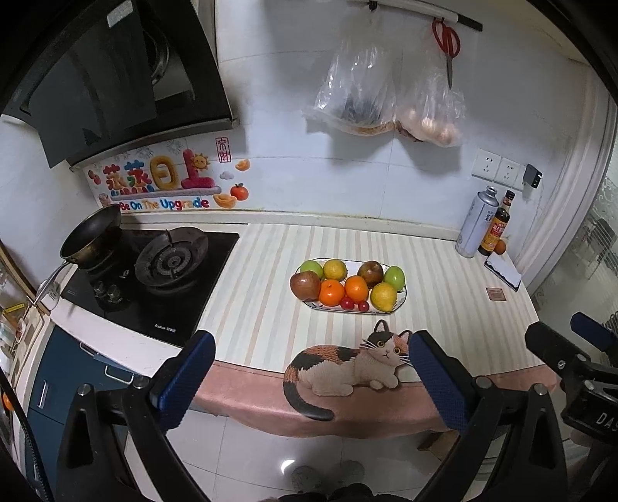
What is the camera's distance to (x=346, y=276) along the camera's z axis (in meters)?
0.605

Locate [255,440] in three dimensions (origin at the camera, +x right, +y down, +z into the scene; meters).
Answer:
(-0.270, 0.875, 0.896)

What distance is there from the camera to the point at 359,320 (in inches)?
20.56

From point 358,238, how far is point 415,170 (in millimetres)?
275

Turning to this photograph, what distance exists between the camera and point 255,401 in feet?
1.285

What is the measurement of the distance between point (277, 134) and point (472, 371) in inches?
30.19

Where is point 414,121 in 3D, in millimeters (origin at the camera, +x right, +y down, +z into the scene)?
(230, -311, 419)

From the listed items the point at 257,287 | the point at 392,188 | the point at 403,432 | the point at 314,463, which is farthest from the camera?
the point at 314,463

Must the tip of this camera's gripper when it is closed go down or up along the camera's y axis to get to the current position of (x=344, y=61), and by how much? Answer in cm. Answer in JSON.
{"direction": "up", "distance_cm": 41.3}

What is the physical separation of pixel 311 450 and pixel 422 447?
1.821 feet

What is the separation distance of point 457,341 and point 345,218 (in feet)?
1.599

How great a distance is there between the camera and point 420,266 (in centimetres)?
64.0

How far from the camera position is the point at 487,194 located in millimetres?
528

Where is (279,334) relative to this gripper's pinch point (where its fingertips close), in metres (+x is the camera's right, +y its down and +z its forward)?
(-0.069, 0.124, 0.369)

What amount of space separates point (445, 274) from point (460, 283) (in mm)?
56

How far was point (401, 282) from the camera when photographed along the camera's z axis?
534 mm

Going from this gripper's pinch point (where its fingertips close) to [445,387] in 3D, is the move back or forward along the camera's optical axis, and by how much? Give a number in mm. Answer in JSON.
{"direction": "back", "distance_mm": 59}

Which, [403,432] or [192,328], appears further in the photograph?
[192,328]

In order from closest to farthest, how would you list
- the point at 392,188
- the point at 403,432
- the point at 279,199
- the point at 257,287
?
the point at 403,432 → the point at 257,287 → the point at 392,188 → the point at 279,199

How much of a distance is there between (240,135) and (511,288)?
3.156 ft

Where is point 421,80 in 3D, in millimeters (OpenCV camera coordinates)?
(232, -381, 346)

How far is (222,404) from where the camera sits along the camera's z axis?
0.387m

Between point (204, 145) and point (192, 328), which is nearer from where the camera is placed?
point (192, 328)

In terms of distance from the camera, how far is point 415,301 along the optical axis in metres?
0.555

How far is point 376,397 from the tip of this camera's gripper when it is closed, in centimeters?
37.3

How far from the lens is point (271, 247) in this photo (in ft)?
2.279

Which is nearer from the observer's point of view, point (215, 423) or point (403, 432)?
point (403, 432)
